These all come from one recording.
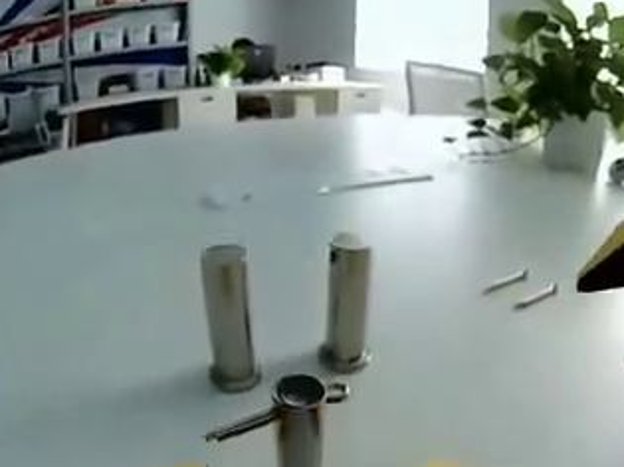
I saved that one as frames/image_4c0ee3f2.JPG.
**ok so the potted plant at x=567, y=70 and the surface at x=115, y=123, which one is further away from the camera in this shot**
the surface at x=115, y=123

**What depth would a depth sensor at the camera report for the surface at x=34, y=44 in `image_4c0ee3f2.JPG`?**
about 12.2 feet

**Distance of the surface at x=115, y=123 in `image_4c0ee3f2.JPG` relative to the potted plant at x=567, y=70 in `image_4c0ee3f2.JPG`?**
about 15.2 feet

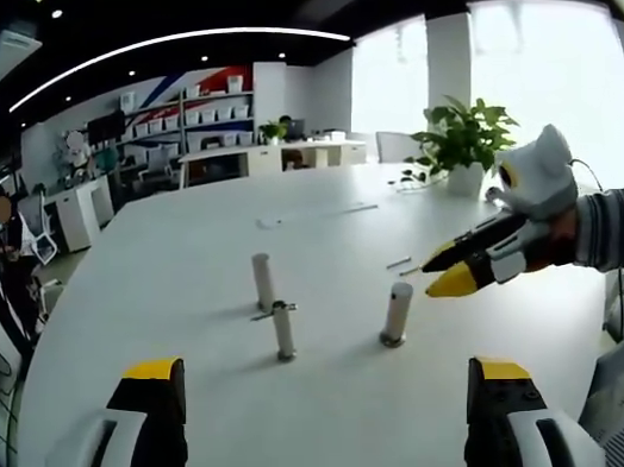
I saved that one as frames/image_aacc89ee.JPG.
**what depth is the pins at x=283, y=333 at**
about 0.6 feet

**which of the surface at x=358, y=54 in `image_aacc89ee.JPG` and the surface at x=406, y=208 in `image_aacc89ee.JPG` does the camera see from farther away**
the surface at x=358, y=54 in `image_aacc89ee.JPG`

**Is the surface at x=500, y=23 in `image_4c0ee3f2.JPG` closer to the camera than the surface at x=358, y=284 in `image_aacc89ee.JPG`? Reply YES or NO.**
NO

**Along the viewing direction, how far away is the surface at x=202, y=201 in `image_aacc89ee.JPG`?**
about 2.4 feet

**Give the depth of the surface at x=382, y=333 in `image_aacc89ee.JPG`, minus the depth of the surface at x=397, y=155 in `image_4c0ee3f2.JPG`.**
-1.4 feet

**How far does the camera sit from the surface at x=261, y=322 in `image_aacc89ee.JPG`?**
about 0.9 feet

